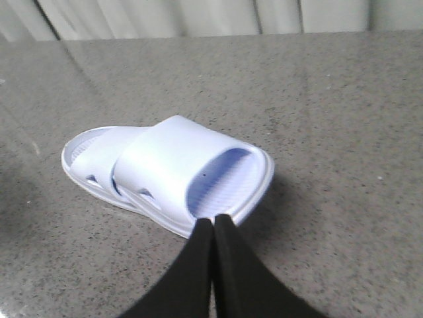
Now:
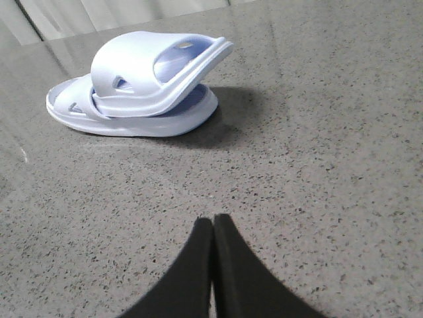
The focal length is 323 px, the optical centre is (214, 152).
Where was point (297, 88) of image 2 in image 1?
[335, 190]
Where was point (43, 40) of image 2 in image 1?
[59, 38]
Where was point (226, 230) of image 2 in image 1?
on the gripper
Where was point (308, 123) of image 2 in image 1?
[347, 251]
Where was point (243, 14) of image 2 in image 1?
[275, 53]
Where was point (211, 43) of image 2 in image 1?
[246, 152]
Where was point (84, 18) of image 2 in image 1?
[104, 24]
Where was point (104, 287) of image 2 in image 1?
out of view
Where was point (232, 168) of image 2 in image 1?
hidden
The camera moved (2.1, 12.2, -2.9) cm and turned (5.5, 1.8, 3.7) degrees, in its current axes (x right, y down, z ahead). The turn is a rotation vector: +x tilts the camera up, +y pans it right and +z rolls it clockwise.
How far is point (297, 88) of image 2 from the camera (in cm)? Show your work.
Match in image 1: (335, 190)
Lens distortion: small
Without the rotation = (335, 190) rotated by (-5.5, -1.8, -3.7) degrees = (328, 214)
Shift in y = 214 - 88 = 126 px
Pixels from centre = 214 - 152 = 62 px
Depth = (focal length × move down - pixels from centre × move ahead) / shift = (323 × 12.2 - 62 × (-2.9)) / 126 = (3940.6 - (-179.8)) / 126 = 4120.4 / 126 = 32.7 cm
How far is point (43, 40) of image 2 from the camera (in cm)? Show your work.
Match in image 1: (59, 38)
Lens distortion: small
Without the rotation = (59, 38) rotated by (-5.5, -1.8, -3.7) degrees = (45, 81)
Shift in y = 81 - 40 = 41 px
Pixels from centre = 81 - 152 = -71 px
Depth = (focal length × move down - pixels from centre × move ahead) / shift = (323 × 12.2 - (-71) × (-2.9)) / 41 = (3940.6 - 205.9) / 41 = 3734.7 / 41 = 91.1 cm
